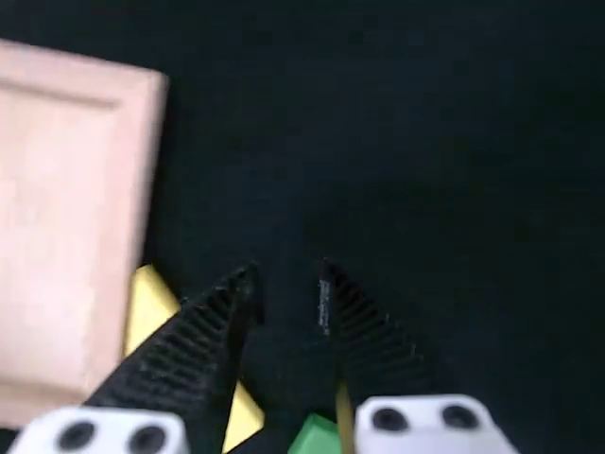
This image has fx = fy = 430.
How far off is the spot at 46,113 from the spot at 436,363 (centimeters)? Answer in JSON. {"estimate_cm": 13.7}
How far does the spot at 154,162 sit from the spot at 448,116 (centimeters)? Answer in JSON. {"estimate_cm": 9.9}
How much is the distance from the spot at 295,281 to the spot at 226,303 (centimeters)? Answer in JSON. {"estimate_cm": 4.3}
